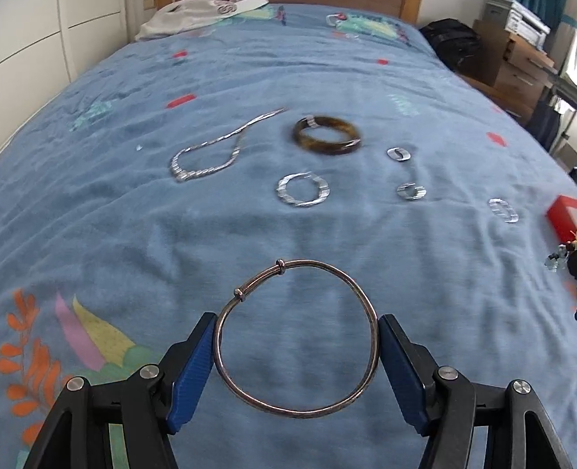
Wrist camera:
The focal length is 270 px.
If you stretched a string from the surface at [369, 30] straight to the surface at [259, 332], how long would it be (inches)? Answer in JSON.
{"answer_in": 51}

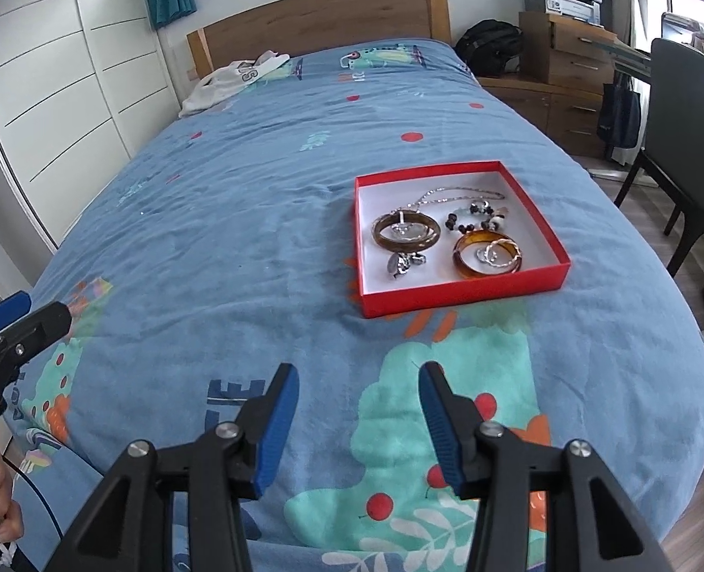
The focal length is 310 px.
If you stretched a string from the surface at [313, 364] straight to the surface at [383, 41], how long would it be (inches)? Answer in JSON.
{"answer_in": 63}

